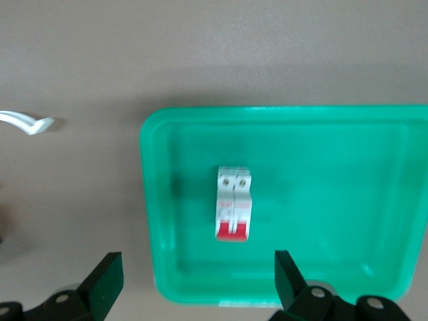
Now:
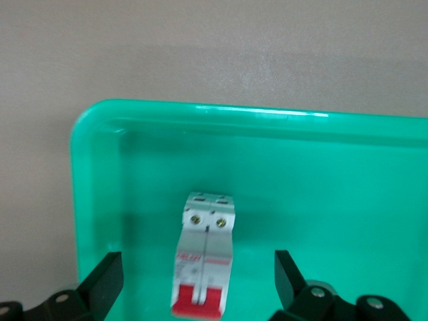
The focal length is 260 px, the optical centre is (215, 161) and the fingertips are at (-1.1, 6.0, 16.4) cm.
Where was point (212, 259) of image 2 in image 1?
[239, 205]
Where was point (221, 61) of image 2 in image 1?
[233, 74]
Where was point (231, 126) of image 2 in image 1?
[245, 119]
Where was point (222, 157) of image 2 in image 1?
[239, 139]
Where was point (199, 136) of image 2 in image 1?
[222, 127]
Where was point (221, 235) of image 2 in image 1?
[243, 190]
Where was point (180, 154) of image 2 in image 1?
[210, 139]
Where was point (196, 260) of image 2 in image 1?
[229, 206]
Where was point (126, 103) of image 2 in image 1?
[175, 111]
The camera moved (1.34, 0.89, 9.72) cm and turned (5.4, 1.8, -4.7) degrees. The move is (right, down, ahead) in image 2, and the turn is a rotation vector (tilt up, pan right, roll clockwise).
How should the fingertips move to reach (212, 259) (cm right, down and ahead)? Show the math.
In image 1: (239, 205)
Lens distortion: small
With the camera's turn undone = (239, 205) rotated by (-5.4, -1.8, 4.7) degrees = (226, 232)
Disparity in y = 232 − 259 = -27 px
Pixels from centre = 232 − 161 = 71 px
Depth = (focal length × move down − pixels from centre × move ahead) / disparity = (260 × 0.89 − 71 × 9.72) / (-27) = (231.4 − 690.12) / (-27) = -458.72 / (-27) = 17.0 cm
Right of the camera = (x − centre x) × depth / focal length = (212 − 215) × 17.0 / 260 = -0.2 cm
Down from the camera = (y − centre y) × depth / focal length = (259 − 161) × 17.0 / 260 = 6.4 cm
From the fingertips = (right, down, depth) − fingertips = (-0.2, 6.4, 17.0) − (-1.1, 6.0, 16.4) = (0.9, 0.4, 0.6) cm
Between the fingers? maybe
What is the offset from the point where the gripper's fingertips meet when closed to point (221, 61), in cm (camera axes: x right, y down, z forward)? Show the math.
In image 1: (233, 74)
Lens distortion: small
With the camera's turn undone = (233, 74) rotated by (-5.4, -1.8, 4.7) degrees = (230, 102)
Disparity in y = 102 − 61 = 41 px
Pixels from centre = 102 − 161 = -59 px
Depth = (focal length × move down − pixels from centre × move ahead) / disparity = (260 × 0.89 − (-59) × 9.72) / 41 = (231.4 − (-573.48)) / 41 = 804.88 / 41 = 19.6 cm
Right of the camera = (x − centre x) × depth / focal length = (221 − 215) × 19.6 / 260 = 0.5 cm
Down from the camera = (y − centre y) × depth / focal length = (61 − 161) × 19.6 / 260 = -7.5 cm
From the fingertips = (right, down, depth) − fingertips = (0.5, -7.5, 19.6) − (-1.1, 6.0, 16.4) = (1.6, -13.5, 3.2) cm
Between the fingers? no
